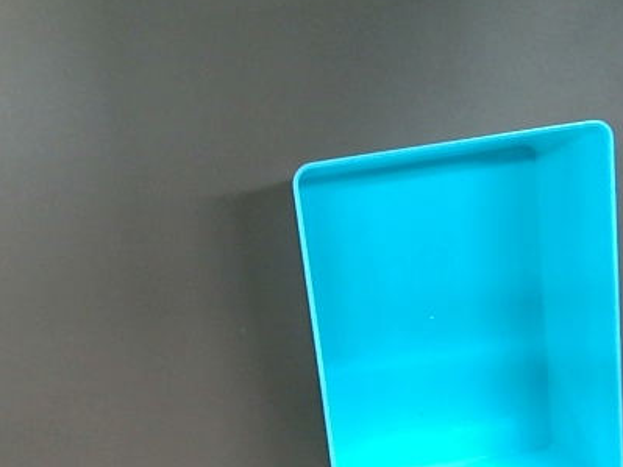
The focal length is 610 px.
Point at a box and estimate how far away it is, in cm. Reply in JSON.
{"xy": [461, 274], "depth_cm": 53.8}
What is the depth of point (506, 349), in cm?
55.2
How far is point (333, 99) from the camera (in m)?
0.500
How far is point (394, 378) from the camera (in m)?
0.552
